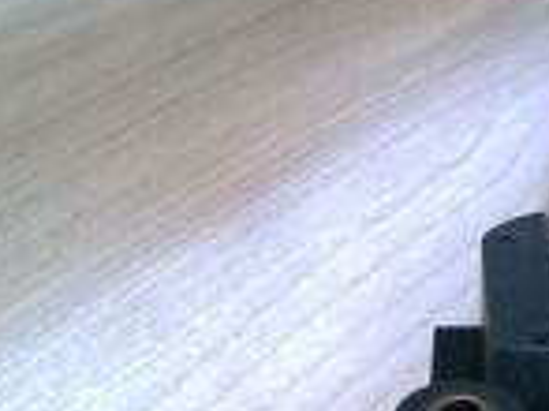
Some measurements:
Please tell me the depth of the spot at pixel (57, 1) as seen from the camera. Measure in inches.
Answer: about 8.5 in
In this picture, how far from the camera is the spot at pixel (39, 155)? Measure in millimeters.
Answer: about 197 mm
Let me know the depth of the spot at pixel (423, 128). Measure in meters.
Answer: about 0.203 m
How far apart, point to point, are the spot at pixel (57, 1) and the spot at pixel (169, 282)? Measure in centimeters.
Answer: about 7.7 cm
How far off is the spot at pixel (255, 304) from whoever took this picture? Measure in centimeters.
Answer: about 18.3 cm
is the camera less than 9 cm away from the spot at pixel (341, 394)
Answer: nope
